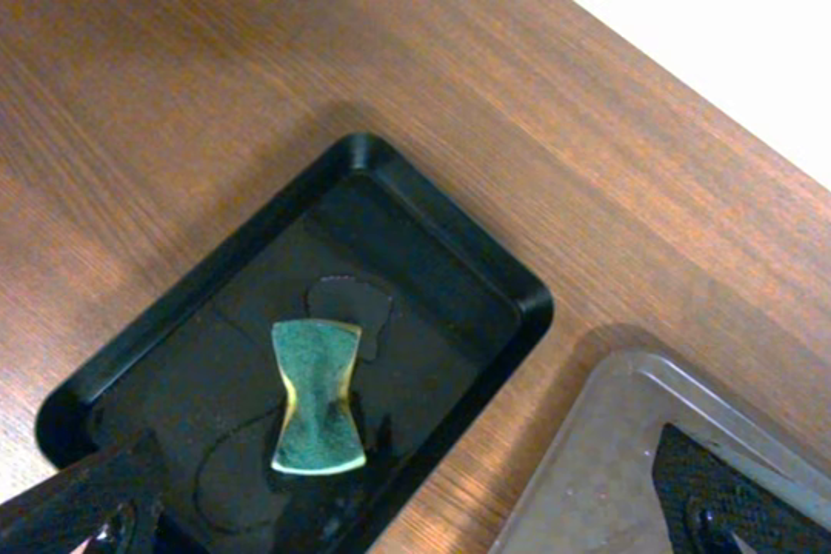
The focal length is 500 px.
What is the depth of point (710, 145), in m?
0.44
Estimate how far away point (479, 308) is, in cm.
36.2
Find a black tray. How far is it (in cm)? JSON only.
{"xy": [359, 225], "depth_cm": 36.4}
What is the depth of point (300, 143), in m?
0.38
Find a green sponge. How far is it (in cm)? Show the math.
Location: (317, 448)
Endpoints: (318, 320), (318, 474)
Size in pixels = 474 - 320 = 154 px
Real size ~ 9.0 cm
Distance from the camera = focal length * real size / size in pixels = 500 * 9.0 / 154 = 29.2 cm
